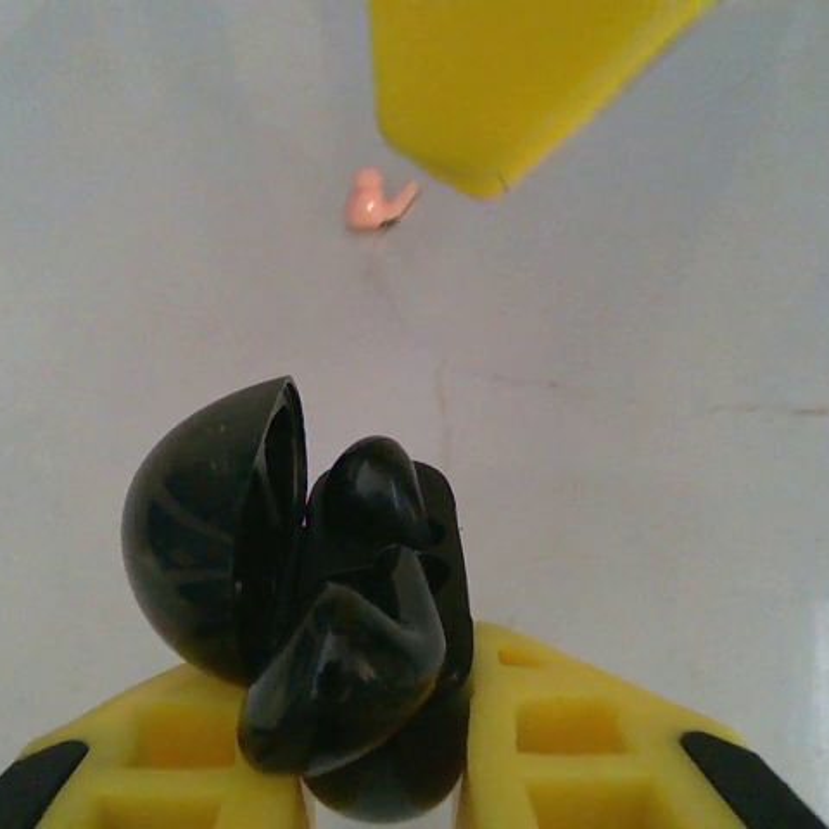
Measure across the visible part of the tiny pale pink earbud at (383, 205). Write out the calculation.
Real span ≈ 2.3 cm
Opposite edges: (349, 194), (405, 213)
Span in the image = √((405 − 349)² + (213 − 194)²) = 59 px
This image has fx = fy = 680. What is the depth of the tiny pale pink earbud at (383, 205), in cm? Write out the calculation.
Depth = focal length × real span ÷ span in the image = 680 × 2.3 ÷ 59 = 26.5 cm
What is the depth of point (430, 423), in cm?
20.5
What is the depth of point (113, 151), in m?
0.298
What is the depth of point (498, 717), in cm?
6.4
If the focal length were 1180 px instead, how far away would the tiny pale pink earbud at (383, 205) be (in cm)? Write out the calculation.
Depth = focal length × real span ÷ span in the image = 1180 × 2.3 ÷ 59 = 46.0 cm
